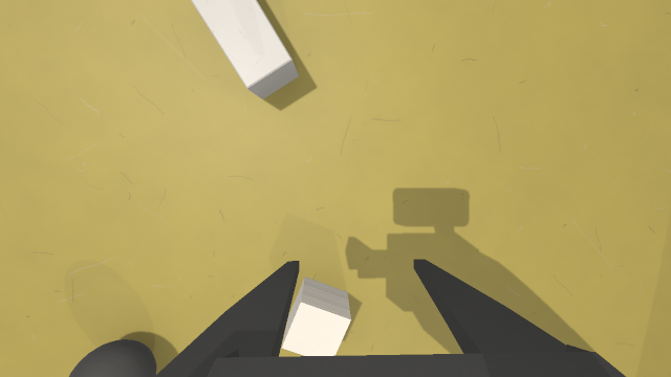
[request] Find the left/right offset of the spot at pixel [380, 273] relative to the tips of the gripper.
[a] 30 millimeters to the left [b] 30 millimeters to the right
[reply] b
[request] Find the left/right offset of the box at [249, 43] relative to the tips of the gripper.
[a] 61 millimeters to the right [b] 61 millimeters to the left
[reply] b
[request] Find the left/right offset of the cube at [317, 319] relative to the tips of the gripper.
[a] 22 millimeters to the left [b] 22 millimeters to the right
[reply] a
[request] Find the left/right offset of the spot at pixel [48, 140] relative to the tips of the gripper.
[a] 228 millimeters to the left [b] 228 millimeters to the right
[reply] a
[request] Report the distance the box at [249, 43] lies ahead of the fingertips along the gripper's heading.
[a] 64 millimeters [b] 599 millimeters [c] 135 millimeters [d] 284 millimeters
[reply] a
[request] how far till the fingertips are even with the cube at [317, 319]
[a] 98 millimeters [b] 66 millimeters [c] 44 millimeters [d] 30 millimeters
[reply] b
